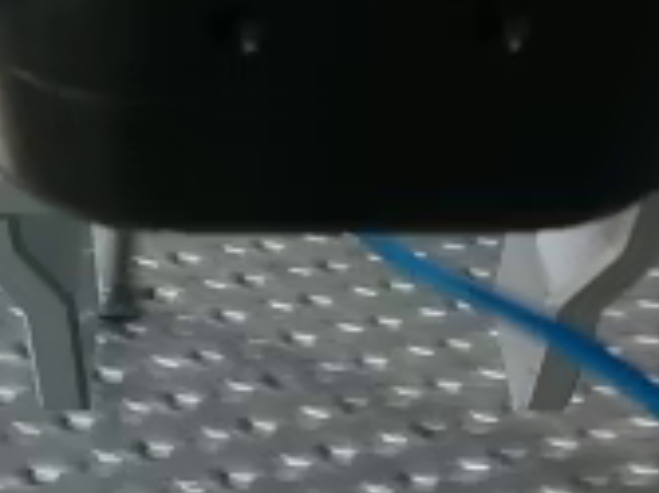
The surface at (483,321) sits 34.9 centimetres from the camera.
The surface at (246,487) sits 27.6 centimetres from the camera.
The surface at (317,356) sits 31.9 centimetres from the camera.
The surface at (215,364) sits 30.7 centimetres from the camera.
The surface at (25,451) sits 26.5 centimetres from the camera.
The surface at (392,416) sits 30.4 centimetres from the camera.
